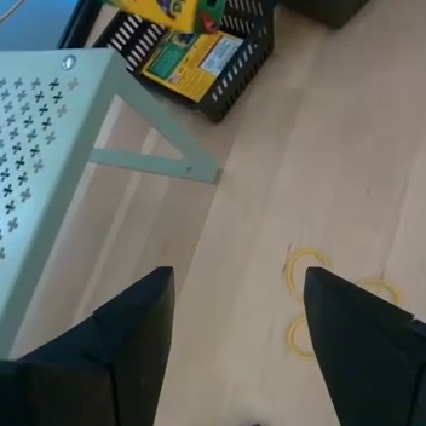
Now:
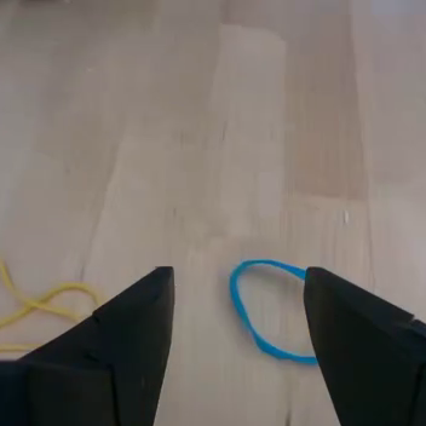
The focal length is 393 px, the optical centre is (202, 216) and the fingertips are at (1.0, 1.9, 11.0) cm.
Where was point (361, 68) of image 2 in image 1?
out of view
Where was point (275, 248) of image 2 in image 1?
out of view
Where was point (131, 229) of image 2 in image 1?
[424, 242]
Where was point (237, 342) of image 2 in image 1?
out of view
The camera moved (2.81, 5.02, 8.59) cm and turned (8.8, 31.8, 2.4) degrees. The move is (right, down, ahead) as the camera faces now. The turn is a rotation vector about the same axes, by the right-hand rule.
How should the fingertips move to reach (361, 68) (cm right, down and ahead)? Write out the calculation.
Match in image 1: out of view, so can't triangulate
Estimated depth ~ 26.3 cm
Right of the camera ~ 10.8 cm
Down from the camera ~ -10.0 cm
Offset = (right, down, depth) - fingertips = (10.8, -10.0, 26.3) - (1.0, 1.9, 11.0) = (9.8, -11.9, 15.3) cm
Would closing now pinch that exact spot? no
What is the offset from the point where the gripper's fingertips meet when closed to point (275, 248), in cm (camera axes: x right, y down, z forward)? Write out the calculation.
Match in image 1: out of view, so can't triangulate
Estimated depth ~ 20.0 cm
Right of the camera = (x - centre x) * depth / focal length = (275 - 202) * 20.0 / 393 = 3.7 cm
Down from the camera = (y - centre y) * depth / focal length = (248 - 216) * 20.0 / 393 = 1.6 cm
Offset = (right, down, depth) - fingertips = (3.7, 1.6, 20.0) - (1.0, 1.9, 11.0) = (2.7, -0.3, 9.0) cm
Would closing now pinch that exact spot? no
